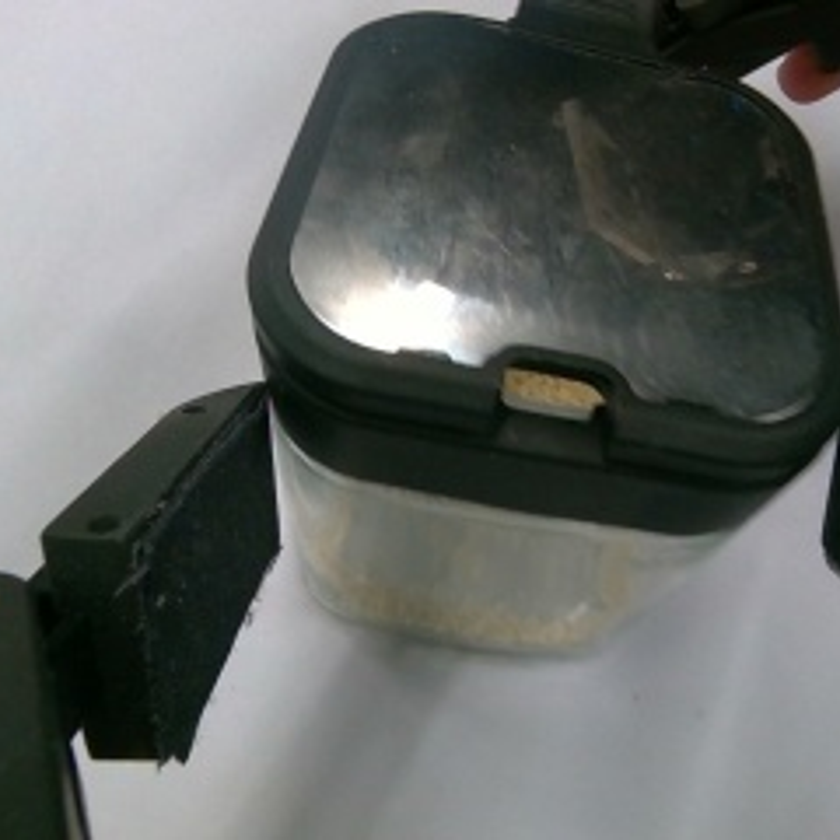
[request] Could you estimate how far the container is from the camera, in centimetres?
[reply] roughly 10.0 cm
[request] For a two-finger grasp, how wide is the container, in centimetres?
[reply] roughly 7.4 cm
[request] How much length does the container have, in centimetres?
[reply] roughly 10.5 cm
